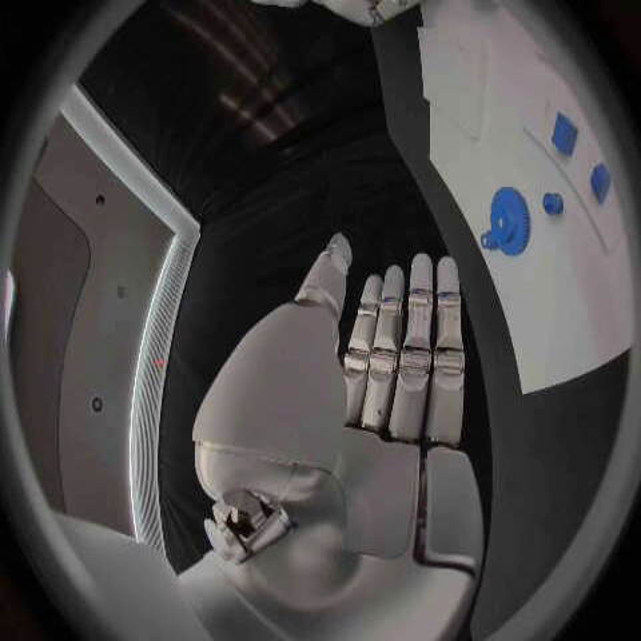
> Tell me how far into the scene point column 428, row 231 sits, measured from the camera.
26 inches
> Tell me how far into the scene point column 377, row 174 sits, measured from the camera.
34 inches
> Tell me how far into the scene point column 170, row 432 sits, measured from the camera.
40 inches
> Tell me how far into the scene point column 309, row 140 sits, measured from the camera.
43 inches
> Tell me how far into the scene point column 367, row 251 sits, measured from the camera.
30 inches
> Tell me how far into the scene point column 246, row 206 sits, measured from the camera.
50 inches
